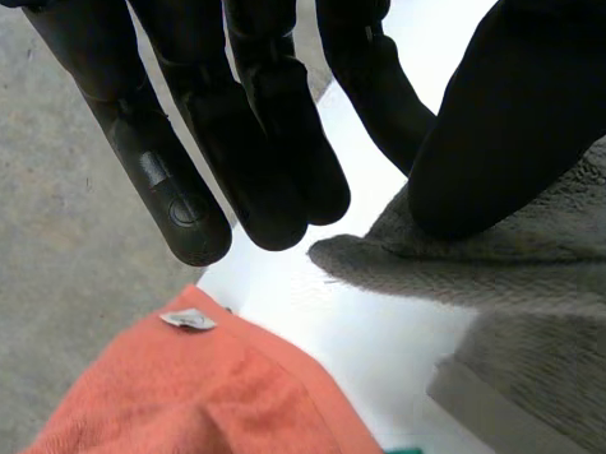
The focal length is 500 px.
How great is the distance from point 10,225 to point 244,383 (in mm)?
343

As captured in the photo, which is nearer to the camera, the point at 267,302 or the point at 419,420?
the point at 419,420

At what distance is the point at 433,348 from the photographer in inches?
8.75

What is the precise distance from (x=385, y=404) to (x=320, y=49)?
48.2 cm

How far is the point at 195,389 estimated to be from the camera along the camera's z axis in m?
0.32

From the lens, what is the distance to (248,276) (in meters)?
0.46

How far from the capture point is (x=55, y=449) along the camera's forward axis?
10.36 inches

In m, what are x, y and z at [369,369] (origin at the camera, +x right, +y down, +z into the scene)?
(0.033, 0.072, 0.248)

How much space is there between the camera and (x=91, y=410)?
0.994 feet

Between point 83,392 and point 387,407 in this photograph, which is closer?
point 387,407

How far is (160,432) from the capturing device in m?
0.23

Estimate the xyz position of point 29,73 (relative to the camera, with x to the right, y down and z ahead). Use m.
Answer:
(-0.262, -0.147, 0.504)

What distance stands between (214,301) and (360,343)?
21.3cm

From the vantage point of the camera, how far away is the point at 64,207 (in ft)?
1.74

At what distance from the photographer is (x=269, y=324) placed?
365 mm

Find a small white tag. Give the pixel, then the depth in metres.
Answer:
[188,318], 0.426 metres

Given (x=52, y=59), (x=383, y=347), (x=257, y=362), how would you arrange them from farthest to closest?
(x=52, y=59)
(x=257, y=362)
(x=383, y=347)

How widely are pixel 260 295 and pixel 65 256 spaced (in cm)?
24.8
